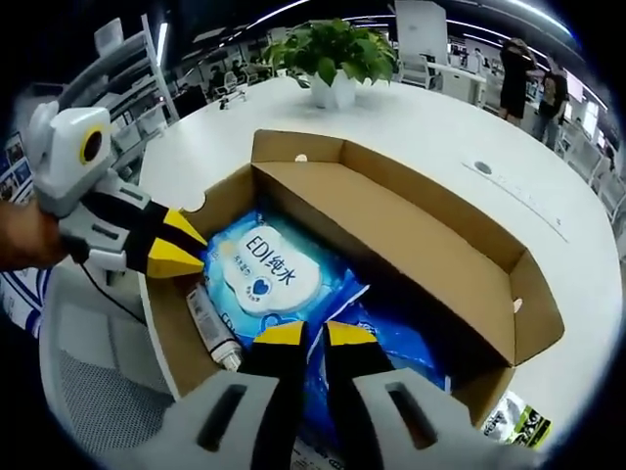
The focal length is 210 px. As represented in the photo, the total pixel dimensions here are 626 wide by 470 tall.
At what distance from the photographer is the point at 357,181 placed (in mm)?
246

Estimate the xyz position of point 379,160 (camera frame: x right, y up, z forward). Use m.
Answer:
(0.090, 0.098, 0.262)

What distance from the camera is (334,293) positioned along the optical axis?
14.0 centimetres

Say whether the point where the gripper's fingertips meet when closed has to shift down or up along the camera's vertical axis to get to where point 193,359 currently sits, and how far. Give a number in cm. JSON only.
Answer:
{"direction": "down", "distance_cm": 4.5}

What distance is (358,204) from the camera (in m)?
0.180

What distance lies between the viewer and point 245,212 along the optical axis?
0.240 meters

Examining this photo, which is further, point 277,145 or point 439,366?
point 277,145

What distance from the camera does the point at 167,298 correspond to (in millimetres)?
150

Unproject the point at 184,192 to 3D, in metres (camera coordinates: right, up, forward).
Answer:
(-0.282, 0.085, 0.380)

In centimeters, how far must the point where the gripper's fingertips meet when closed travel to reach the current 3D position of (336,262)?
4.5

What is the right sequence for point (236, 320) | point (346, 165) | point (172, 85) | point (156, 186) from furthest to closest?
point (172, 85) → point (156, 186) → point (346, 165) → point (236, 320)

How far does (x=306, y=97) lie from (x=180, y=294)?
0.793 meters

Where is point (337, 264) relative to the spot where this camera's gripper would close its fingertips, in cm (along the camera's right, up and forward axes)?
(0.8, 3.0, 3.0)

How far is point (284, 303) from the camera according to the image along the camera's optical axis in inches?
5.97

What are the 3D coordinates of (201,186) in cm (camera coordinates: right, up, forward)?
(-23.6, 9.4, 37.8)

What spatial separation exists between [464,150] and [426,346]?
0.424 meters

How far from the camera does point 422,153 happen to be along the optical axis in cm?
33.6

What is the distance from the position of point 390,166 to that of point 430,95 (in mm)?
719

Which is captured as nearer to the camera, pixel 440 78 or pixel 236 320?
pixel 236 320

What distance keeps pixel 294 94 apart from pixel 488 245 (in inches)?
35.39

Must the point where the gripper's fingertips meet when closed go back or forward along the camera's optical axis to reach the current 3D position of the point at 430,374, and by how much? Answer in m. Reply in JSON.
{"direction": "back", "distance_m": 0.038}

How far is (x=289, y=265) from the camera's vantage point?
17.4 centimetres

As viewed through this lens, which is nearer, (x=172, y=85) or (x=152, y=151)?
(x=152, y=151)

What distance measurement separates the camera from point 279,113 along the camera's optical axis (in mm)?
595

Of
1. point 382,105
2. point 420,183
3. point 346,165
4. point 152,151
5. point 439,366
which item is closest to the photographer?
point 439,366

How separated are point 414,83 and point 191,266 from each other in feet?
11.218

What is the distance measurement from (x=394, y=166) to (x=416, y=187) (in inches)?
1.58
